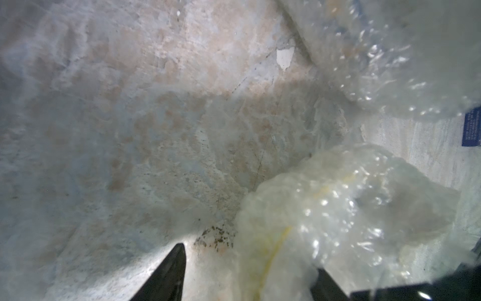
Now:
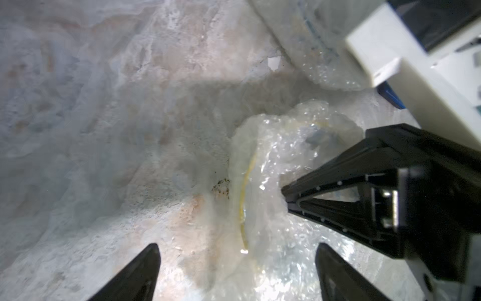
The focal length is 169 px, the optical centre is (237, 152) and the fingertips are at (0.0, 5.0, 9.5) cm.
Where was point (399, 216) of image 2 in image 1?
out of view
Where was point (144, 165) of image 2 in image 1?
[84, 225]
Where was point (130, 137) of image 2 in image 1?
[56, 185]
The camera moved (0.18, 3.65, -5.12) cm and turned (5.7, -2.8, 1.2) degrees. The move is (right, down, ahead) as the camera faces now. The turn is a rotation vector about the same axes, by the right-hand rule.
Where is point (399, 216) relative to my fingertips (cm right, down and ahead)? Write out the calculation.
Match in image 1: out of view, so can't triangulate
Depth ≈ 10.0 cm
Right of the camera ≈ 9.6 cm
Down from the camera ≈ 3.6 cm
From the fingertips = (right, down, depth) - fingertips = (9.6, 3.6, 10.0) - (0.0, 5.0, 9.5) = (9.6, -1.4, 0.5) cm
Would closing now pinch that exact spot? no
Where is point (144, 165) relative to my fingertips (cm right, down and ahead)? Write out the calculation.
Match in image 1: (84, 225)
Lens distortion: small
With the camera's turn undone = (84, 225) rotated by (-5.7, 2.8, -1.2) degrees = (93, 245)
Disparity in y = 245 - 165 = 80 px
Pixels from centre = 245 - 152 = 93 px
Depth = (focal length * move down - pixels from centre * move ahead) / disparity = (169 * 3.65 - 93 * (-5.12)) / 80 = (616.85 - (-476.16)) / 80 = 1093.01 / 80 = 13.7 cm
Right of the camera = (x - centre x) * depth / focal length = (144 - 237) * 13.7 / 169 = -7.5 cm
Down from the camera = (y - centre y) * depth / focal length = (165 - 152) * 13.7 / 169 = 1.1 cm
From the fingertips = (right, down, depth) - fingertips = (-7.5, 1.1, 13.7) - (0.0, 5.0, 9.5) = (-7.5, -3.9, 4.2) cm
Would closing now pinch that exact spot? no
